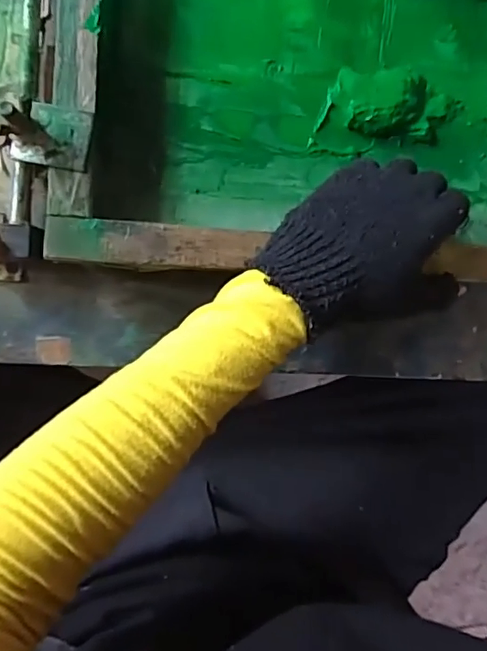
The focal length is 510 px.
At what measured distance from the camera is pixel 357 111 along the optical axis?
1.254 ft

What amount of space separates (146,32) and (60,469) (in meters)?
0.30

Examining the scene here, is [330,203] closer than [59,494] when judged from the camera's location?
No

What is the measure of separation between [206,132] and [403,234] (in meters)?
0.17

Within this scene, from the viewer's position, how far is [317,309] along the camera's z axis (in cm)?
30.7

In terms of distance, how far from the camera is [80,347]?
397 millimetres

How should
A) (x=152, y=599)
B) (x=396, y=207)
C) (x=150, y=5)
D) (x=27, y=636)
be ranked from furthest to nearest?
1. (x=152, y=599)
2. (x=150, y=5)
3. (x=396, y=207)
4. (x=27, y=636)

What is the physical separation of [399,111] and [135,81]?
0.20 m

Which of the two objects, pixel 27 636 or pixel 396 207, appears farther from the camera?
pixel 396 207

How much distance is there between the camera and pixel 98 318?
0.40 metres

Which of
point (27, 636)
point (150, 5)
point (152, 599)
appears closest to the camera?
point (27, 636)

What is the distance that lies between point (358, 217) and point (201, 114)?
152 mm

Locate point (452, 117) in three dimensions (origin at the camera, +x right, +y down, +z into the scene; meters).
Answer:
(0.174, -0.173, 0.403)

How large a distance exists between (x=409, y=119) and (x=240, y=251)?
17.9 cm

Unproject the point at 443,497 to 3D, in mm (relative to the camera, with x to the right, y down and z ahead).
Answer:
(198, 166, 510)

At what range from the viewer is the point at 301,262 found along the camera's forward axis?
1.023 ft

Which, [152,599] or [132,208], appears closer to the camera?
[132,208]

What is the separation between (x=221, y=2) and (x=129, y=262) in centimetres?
21.6

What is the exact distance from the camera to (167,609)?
411 millimetres

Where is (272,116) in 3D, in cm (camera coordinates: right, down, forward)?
(2.3, -16.4, 38.6)

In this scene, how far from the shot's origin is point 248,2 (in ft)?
1.24

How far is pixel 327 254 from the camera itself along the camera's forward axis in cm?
31.3

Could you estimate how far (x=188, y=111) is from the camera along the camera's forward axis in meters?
0.38
